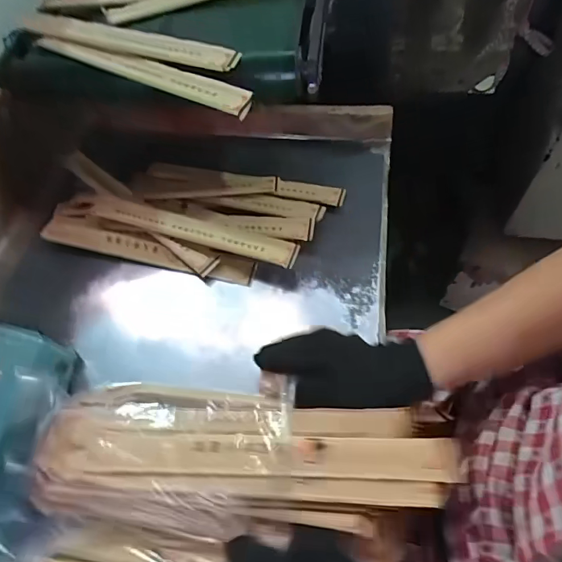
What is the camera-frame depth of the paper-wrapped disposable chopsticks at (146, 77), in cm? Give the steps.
Opposite edges: (44, 37), (250, 109)
Physical size across the view ≈ 22.2 cm
Size in the image = √((250 - 44)² + (109 - 37)²) = 218 px
Focal length ≈ 420 px
Depth = focal length · physical size / size in the image = 420 · 22.2 / 218 = 42.8 cm
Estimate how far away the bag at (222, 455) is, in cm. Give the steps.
Opposite edges: (35, 452), (457, 484)
Physical size across the view ≈ 32.0 cm
Size in the image = √((457 - 35)² + (484 - 452)²) = 423 px
Depth = focal length · physical size / size in the image = 420 · 32.0 / 423 = 31.8 cm
